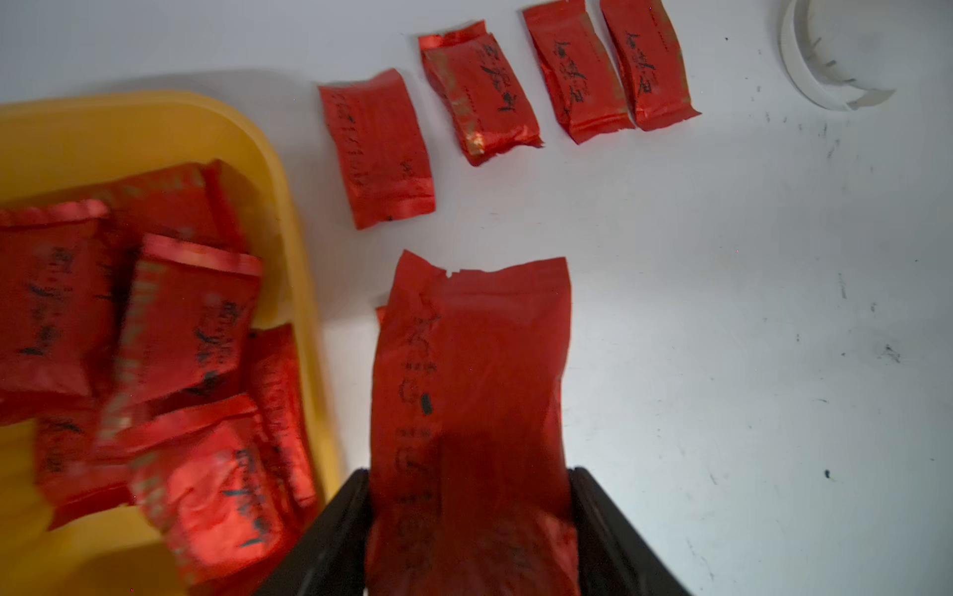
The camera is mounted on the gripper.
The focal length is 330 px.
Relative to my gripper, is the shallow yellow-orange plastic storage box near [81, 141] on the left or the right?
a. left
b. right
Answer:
a
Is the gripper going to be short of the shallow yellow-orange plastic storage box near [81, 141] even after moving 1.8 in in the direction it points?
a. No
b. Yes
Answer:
b
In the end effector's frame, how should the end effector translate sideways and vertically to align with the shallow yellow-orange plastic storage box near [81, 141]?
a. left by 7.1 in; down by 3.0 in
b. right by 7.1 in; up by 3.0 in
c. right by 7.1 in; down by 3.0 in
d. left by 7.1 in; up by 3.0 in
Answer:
d
